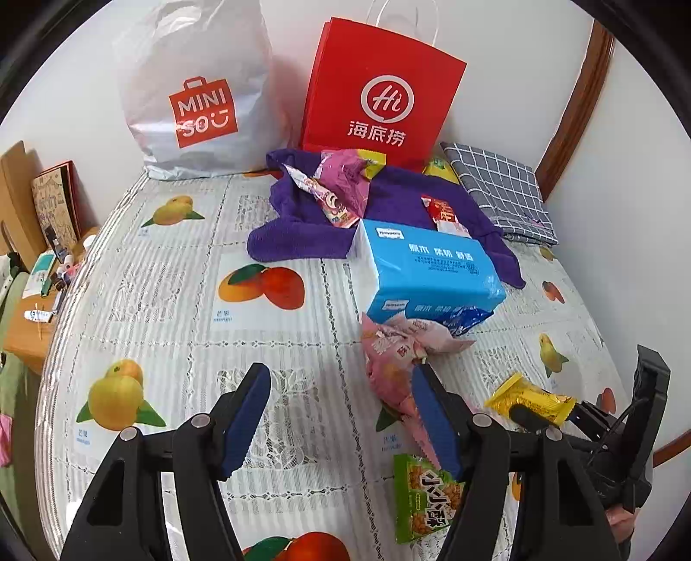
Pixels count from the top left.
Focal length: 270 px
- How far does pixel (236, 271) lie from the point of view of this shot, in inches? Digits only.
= 9.7
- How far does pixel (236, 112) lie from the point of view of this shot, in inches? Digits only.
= 10.6
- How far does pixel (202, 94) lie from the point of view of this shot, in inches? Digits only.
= 9.1
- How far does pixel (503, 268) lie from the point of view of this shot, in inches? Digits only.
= 13.1
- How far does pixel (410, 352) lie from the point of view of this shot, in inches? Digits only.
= 6.9
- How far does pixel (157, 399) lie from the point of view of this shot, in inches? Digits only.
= 6.1
